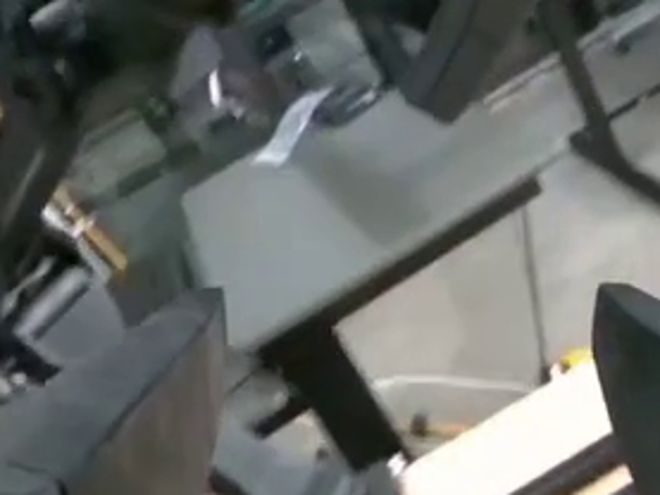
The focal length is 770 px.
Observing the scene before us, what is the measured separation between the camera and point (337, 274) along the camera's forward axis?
89.5 cm

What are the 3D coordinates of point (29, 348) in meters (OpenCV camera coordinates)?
(-0.198, 0.066, 0.519)

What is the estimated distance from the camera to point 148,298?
120.7 centimetres

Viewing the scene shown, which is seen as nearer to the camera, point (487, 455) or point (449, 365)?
point (487, 455)

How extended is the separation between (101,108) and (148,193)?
308.3 centimetres

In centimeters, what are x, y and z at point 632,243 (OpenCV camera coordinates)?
(88.6, -1.3, 225.1)

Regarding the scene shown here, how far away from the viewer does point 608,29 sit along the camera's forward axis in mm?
3547

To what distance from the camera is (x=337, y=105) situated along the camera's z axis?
131.2 centimetres

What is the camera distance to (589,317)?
2080 mm

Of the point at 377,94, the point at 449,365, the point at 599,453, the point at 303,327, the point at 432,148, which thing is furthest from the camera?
the point at 449,365

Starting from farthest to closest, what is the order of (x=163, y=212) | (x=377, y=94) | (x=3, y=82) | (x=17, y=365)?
(x=163, y=212), (x=377, y=94), (x=17, y=365), (x=3, y=82)

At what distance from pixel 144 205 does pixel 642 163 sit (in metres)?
2.037

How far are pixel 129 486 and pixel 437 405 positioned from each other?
6.862 ft

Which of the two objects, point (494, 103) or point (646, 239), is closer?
point (646, 239)

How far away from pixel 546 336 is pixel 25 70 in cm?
191.1

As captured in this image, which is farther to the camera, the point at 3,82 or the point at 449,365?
the point at 449,365

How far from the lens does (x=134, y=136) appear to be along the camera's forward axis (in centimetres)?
334.7

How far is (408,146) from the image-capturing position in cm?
108.8

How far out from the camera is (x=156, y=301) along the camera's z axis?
1176 mm

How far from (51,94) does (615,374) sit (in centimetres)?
34.1

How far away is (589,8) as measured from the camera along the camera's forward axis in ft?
11.680

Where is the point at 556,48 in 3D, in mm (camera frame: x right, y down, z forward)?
(730, -643, 2436)

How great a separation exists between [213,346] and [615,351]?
51 mm
